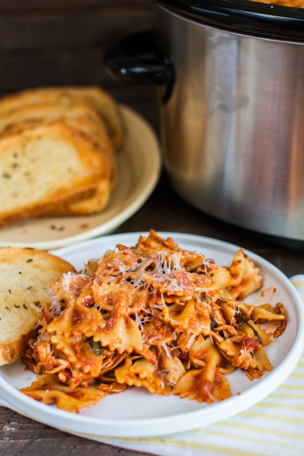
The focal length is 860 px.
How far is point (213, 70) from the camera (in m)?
0.693
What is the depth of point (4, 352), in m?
0.597
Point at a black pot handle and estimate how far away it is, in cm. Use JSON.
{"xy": [140, 60], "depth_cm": 74.4}
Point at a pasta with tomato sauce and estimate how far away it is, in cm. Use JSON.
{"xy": [151, 327], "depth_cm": 59.0}
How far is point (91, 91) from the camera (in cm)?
96.7
